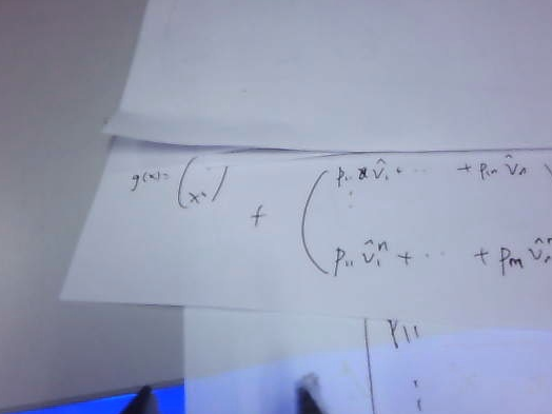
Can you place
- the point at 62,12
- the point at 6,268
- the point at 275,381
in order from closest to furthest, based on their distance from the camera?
1. the point at 275,381
2. the point at 6,268
3. the point at 62,12

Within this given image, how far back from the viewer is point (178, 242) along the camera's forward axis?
0.166 m

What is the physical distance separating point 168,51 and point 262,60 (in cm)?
4.6

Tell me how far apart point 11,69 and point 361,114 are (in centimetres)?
16.8

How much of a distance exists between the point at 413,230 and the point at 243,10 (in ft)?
0.469

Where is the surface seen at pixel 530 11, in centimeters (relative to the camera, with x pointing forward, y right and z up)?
(21.7, 11.4, 8.8)

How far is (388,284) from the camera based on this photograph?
5.92 inches

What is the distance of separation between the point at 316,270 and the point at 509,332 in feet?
0.191

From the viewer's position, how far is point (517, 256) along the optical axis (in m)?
0.152

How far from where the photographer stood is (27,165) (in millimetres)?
194

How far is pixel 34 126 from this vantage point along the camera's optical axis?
206 mm

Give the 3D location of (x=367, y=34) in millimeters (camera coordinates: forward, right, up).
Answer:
(218, 41, 78)

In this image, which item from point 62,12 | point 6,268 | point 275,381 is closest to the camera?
point 275,381

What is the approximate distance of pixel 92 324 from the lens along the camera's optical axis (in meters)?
0.154

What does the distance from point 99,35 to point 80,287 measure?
0.138 meters

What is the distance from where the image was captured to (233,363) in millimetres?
141

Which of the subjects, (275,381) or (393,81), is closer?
(275,381)

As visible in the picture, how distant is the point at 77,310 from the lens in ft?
0.515

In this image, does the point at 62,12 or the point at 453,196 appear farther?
the point at 62,12

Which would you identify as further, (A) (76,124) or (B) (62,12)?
(B) (62,12)

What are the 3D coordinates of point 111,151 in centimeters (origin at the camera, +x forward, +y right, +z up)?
(19.3, -6.7, 2.3)

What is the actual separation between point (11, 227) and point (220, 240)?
0.265 ft

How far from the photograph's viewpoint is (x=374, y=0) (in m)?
0.231
